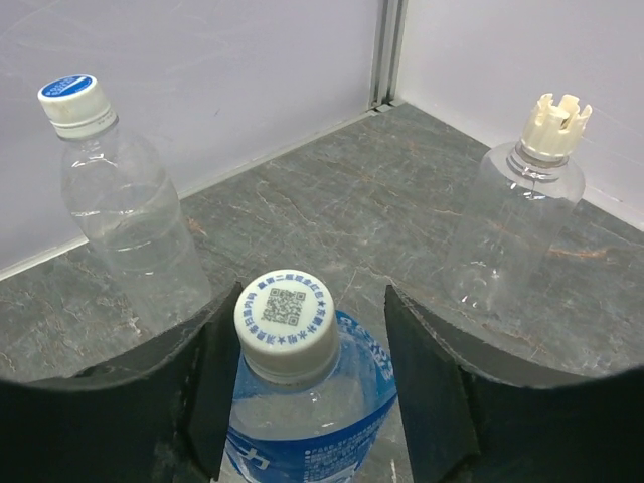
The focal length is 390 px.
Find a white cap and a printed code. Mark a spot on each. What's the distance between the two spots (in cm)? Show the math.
White cap: pixel (74, 103), depth ≈ 19.7 cm
Printed code: pixel (283, 309), depth ≈ 11.3 cm
Difference across the image ≈ 14.5 cm
Depth difference = 19.7 − 11.3 = 8.4 cm
Straight-line distance = √(difference across the image² + depth difference²) = √(14.5² + 8.4²) = 16.8 cm
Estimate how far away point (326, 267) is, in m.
0.390
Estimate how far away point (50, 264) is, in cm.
39.6
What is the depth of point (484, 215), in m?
0.292
